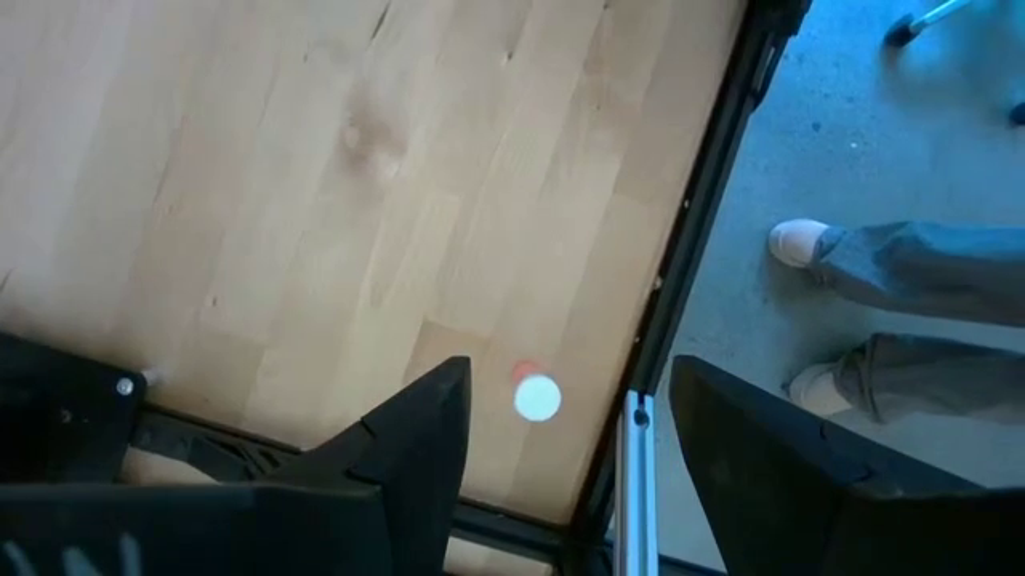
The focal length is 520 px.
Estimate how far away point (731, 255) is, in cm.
127.9
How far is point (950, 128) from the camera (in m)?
1.33
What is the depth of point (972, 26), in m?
1.33
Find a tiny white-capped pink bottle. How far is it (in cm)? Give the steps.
Pixel: (537, 397)
Opposite edges: (514, 393), (559, 390)
Span in pixels = √((559 - 514)² + (393 - 390)²) = 45 px
Physical span ≈ 2.6 cm
Distance = focal length × physical span / span in pixels = 520 × 2.6 / 45 = 30.0 cm
